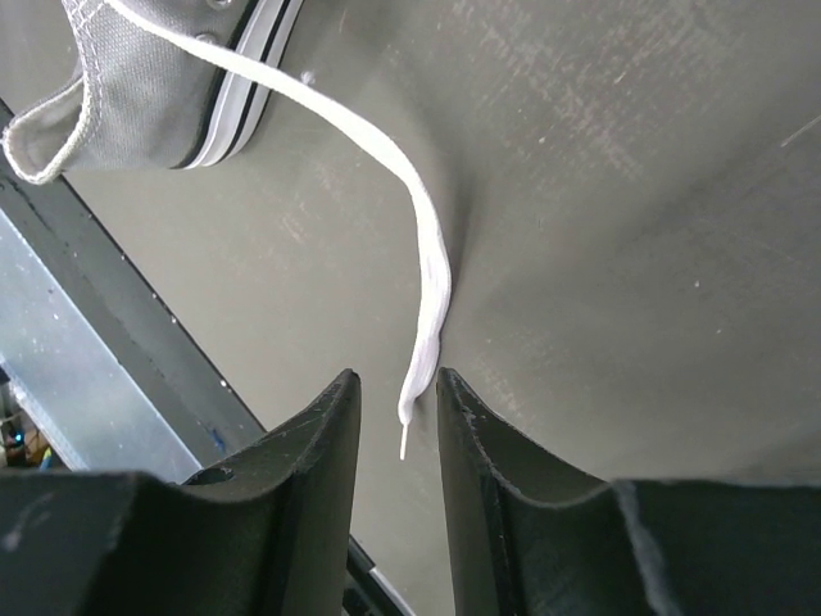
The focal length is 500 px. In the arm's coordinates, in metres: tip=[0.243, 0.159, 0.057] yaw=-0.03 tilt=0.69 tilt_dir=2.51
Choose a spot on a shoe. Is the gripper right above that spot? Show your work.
Shoe: at (141, 103)
Where the gripper would land: (475, 314)
Gap right in the image ≈ -0.095 m
Gap up in the image ≈ 0.070 m
Image right, in the arm's axes = (cos(yaw), sin(yaw)) = (cos(-0.03), sin(-0.03)) = (1.000, -0.030)
Image up, in the arm's axes = (-sin(yaw), cos(yaw)) = (0.030, 1.000)
Move = gap right · image right + gap up · image up = -0.095 · (1.000, -0.030) + 0.070 · (0.030, 1.000) = (-0.093, 0.073) m
New position = tip + move = (0.243, 0.159) + (-0.093, 0.073) = (0.150, 0.232) m
Length of the move = √((-0.093)² + 0.073²) = 0.118 m
Lined up (within 0.02 m)? 0.118 ≥ 0.02, so no
